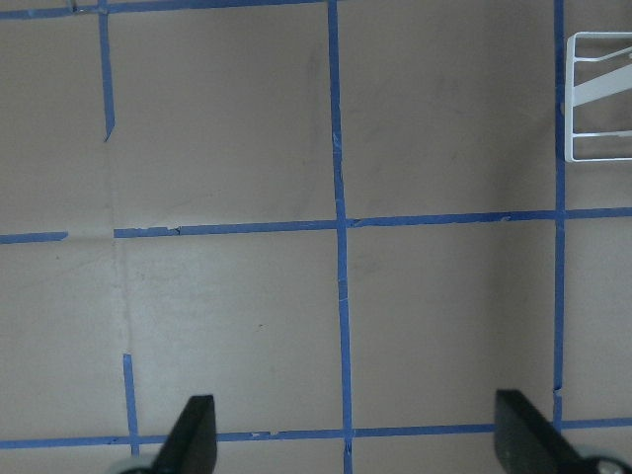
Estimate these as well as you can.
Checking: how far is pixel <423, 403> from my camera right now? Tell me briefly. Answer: 513 mm.
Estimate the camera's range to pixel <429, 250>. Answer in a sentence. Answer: It's roughly 498 mm from the lens.
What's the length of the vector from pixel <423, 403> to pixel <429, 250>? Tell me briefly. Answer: About 172 mm, straight-line.
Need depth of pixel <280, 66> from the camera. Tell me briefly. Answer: Somewhere near 482 mm.
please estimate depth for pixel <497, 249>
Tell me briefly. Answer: Roughly 496 mm.
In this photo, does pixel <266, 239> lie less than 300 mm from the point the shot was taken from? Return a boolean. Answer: False
